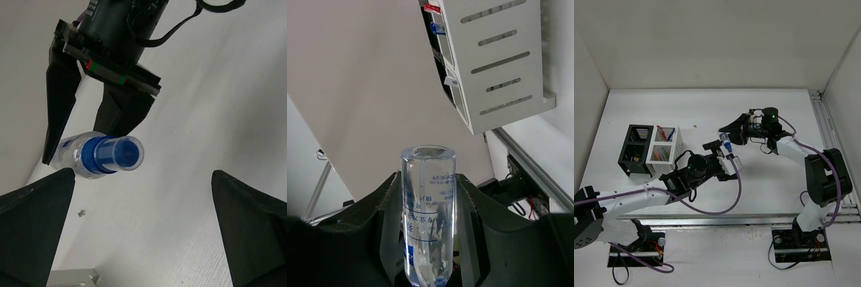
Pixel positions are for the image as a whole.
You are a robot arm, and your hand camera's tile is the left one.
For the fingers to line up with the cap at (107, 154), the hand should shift 1.7 centimetres left.
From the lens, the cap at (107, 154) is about 12.3 centimetres away.
